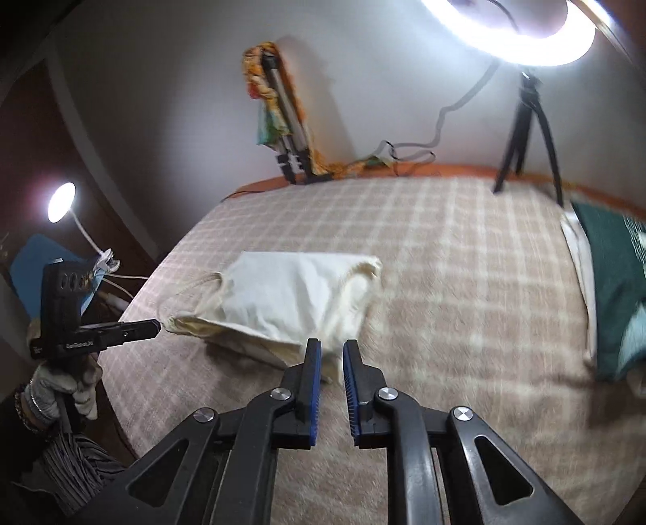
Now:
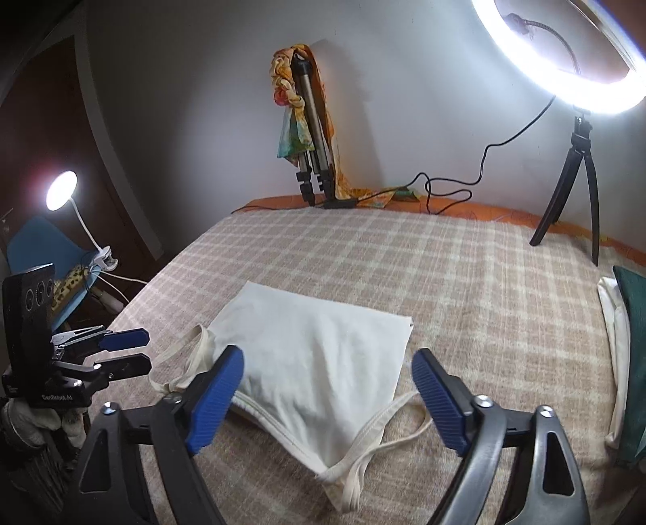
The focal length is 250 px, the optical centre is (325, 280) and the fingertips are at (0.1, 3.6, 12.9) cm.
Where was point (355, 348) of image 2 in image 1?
[330, 277]
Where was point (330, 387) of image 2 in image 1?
[311, 305]
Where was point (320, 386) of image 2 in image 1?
[303, 307]
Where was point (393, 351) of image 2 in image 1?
[363, 282]
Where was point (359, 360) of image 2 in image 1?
[334, 286]
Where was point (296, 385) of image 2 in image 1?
[284, 310]
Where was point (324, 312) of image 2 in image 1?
[305, 260]
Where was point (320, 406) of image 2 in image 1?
[303, 321]
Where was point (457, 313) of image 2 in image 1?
[420, 252]
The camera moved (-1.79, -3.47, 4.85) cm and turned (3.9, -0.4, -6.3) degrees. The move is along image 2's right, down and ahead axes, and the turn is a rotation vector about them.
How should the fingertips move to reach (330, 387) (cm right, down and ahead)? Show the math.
Same point in image 1: (311, 305)
Lens distortion: too large to triangulate
Depth by eye ~ 18.5 cm
Right of the camera ~ 0.4 cm
Down from the camera ~ 8.4 cm
From the fingertips = (right, down, depth) - fingertips = (0.4, 8.4, 18.5) - (0.1, 3.6, 12.9) = (0.3, 4.8, 5.6) cm
Between the fingers? no
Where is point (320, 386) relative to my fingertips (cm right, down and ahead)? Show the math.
Same point in image 1: (303, 307)
Lens distortion: too large to triangulate
Depth by eye ~ 18.6 cm
Right of the camera ~ -0.4 cm
Down from the camera ~ 8.4 cm
From the fingertips = (right, down, depth) - fingertips = (-0.4, 8.4, 18.6) - (0.1, 3.6, 12.9) = (-0.5, 4.8, 5.7) cm
Between the fingers? no
